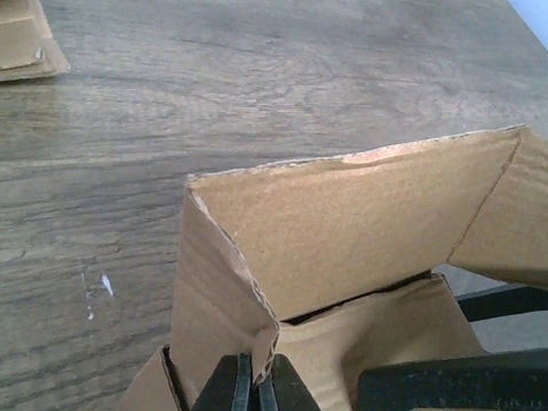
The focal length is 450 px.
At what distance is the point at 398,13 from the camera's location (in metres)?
0.505

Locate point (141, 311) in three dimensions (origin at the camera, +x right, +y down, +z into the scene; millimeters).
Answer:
(-66, 52, 220)

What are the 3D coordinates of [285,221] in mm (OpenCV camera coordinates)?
(3, 4, 110)

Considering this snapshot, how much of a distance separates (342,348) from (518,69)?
0.536 m

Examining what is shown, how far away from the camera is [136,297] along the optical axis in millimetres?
222

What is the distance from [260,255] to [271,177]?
23 mm

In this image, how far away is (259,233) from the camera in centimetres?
10.8

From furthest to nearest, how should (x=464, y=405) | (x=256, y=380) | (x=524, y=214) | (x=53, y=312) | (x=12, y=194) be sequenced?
(x=12, y=194) → (x=53, y=312) → (x=524, y=214) → (x=464, y=405) → (x=256, y=380)

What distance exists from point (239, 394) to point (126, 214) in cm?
19.0

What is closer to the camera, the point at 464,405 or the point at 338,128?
the point at 464,405

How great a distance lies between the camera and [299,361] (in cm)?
12.9

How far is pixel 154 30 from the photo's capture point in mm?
331

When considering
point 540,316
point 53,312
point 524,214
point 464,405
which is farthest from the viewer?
point 540,316

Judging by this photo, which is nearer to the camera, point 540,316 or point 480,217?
point 480,217

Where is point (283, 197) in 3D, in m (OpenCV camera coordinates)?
(0.002, -0.002, 0.105)

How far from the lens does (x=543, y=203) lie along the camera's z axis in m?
0.162

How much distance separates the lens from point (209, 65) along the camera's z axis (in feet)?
1.100

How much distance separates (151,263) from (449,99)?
0.346 metres

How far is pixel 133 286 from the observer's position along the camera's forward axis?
0.225 metres

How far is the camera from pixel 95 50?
0.298m

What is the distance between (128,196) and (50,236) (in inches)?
1.86

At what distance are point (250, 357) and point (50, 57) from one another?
0.224m
